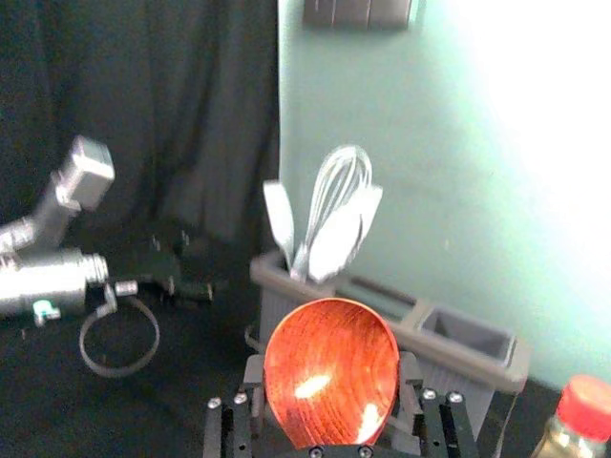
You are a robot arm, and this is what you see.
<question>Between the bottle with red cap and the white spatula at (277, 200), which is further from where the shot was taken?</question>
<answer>The white spatula is further.</answer>
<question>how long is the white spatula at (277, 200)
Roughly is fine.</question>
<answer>Around 84 mm, longest side.</answer>
